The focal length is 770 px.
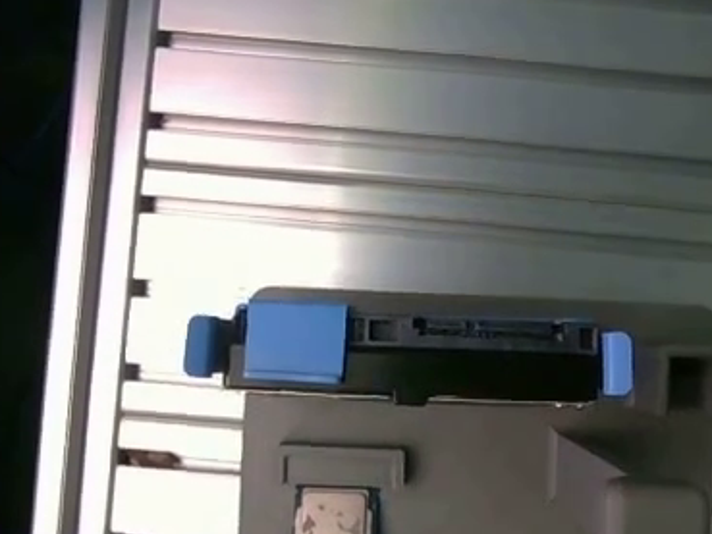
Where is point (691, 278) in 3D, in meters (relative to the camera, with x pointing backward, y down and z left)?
(-0.349, 0.005, -0.159)

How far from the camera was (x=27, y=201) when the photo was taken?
1.233m

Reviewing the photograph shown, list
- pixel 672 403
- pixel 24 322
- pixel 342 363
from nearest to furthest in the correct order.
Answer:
pixel 342 363, pixel 672 403, pixel 24 322

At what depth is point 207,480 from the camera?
1.180ft

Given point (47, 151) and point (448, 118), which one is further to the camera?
point (47, 151)

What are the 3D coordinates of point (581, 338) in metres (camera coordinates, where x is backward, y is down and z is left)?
(-0.199, 0.019, -0.061)

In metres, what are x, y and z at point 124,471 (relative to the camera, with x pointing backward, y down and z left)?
(-0.364, 0.096, 0.108)

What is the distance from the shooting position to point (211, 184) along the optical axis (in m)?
0.374

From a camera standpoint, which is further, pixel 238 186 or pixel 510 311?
pixel 238 186

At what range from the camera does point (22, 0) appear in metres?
1.271

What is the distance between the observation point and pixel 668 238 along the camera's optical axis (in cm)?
35.2

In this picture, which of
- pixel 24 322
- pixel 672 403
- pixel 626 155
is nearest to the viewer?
pixel 672 403

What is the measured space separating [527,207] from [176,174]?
167mm

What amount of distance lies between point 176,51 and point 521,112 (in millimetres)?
167

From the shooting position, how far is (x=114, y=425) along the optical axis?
1.204 ft

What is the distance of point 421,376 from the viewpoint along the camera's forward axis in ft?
0.661

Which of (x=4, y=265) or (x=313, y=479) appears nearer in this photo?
(x=313, y=479)

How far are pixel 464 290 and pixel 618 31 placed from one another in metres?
0.145

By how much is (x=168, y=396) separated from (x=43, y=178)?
974 millimetres

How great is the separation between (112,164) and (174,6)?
3.21 inches

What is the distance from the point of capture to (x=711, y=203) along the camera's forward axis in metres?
0.351

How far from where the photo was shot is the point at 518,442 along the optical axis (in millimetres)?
341
